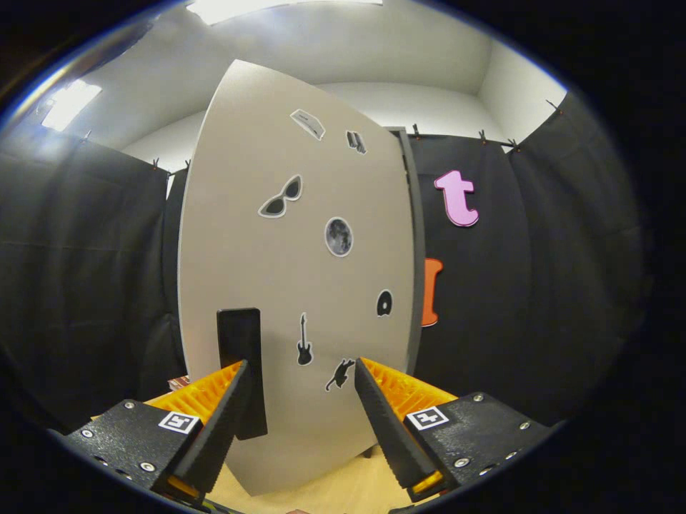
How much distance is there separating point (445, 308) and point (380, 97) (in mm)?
1590

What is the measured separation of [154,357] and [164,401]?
1165mm

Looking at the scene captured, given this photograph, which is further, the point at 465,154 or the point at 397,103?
the point at 397,103

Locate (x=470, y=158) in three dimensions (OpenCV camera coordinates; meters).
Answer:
(0.587, -0.499, 0.840)

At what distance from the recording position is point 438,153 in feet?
2.857

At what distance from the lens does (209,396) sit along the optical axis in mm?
83

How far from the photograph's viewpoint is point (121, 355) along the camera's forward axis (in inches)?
22.99

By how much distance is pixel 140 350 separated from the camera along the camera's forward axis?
695mm

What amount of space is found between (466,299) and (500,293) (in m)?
0.162

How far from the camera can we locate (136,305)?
0.739 metres

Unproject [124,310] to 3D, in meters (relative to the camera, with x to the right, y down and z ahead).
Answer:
(-0.954, 0.267, 0.673)

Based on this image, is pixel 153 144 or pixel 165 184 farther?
pixel 153 144

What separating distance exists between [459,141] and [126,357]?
1.897 metres

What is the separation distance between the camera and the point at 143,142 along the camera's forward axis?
1604mm

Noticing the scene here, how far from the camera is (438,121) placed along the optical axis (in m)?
1.206

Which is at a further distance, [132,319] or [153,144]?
[153,144]

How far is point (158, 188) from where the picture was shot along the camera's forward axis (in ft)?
3.061

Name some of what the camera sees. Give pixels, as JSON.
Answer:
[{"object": "dark upright handle", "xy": [239, 331]}, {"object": "moon", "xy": [339, 236]}, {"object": "guitar", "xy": [304, 345]}, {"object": "cabinet door", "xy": [297, 285]}, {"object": "cat", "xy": [341, 373]}]
